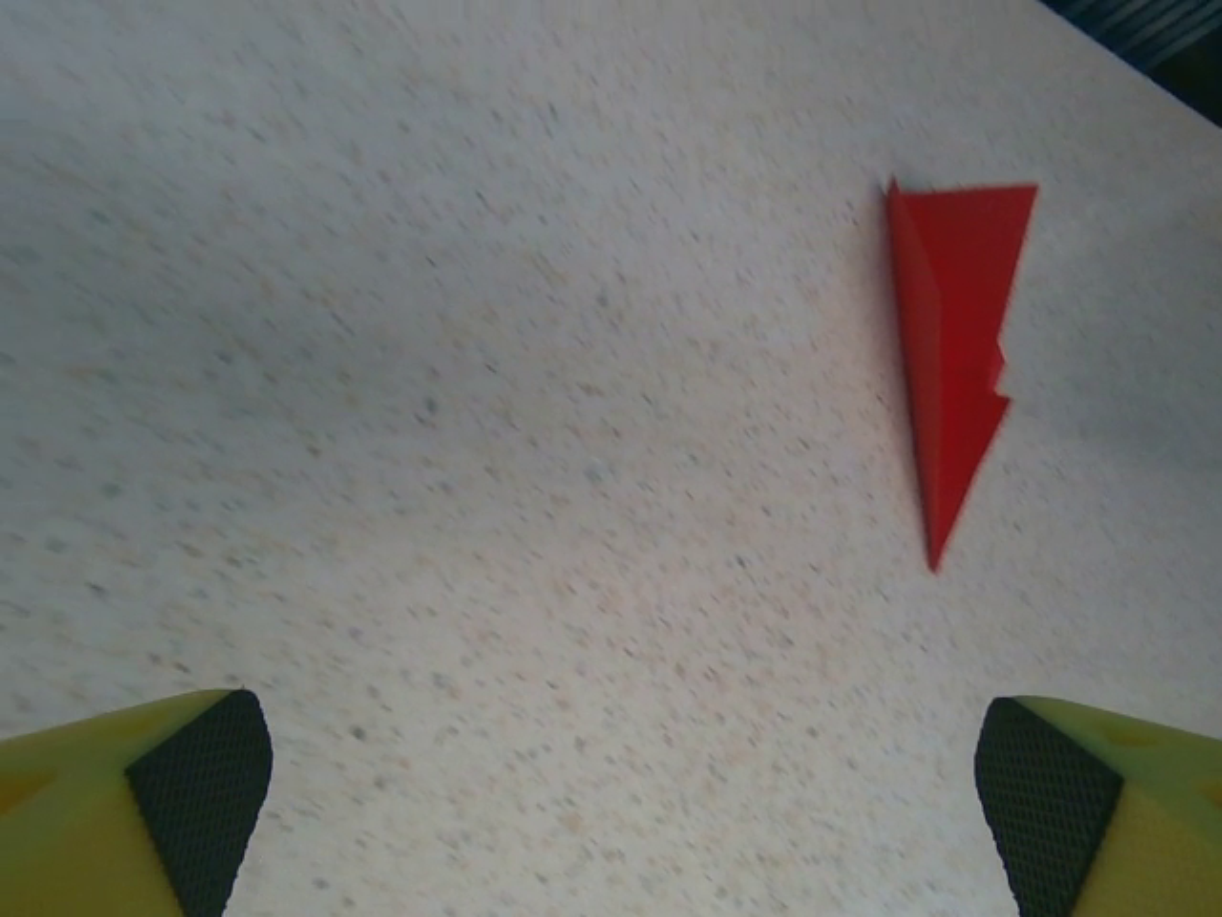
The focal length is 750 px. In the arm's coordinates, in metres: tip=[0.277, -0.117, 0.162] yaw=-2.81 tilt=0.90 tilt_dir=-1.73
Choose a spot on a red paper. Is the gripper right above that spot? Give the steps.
Red paper: pixel (957, 239)
Going straight down, the gripper lands at: (362, 698)
Offset right in the picture ≈ 0.251 m
Offset up in the picture ≈ 0.212 m
Picture right, in the arm's axes = (cos(yaw), sin(yaw)) = (cos(-2.81), sin(-2.81)) = (-0.946, -0.326)
Picture up, in the arm's axes = (-sin(yaw), cos(yaw)) = (0.326, -0.946)
Move = offset right * picture right + offset up * picture up = 0.251 * (-0.946, -0.326) + 0.212 * (0.326, -0.946) = (-0.168, -0.282) m
Goal = tip + move = (0.277, -0.117) + (-0.168, -0.282) = (0.109, -0.399) m
Distance to move = sqrt((-0.168)^2 + (-0.282)^2) = 0.328 m
Lined up (within 0.02 m)? 0.328 >= 0.02, so no
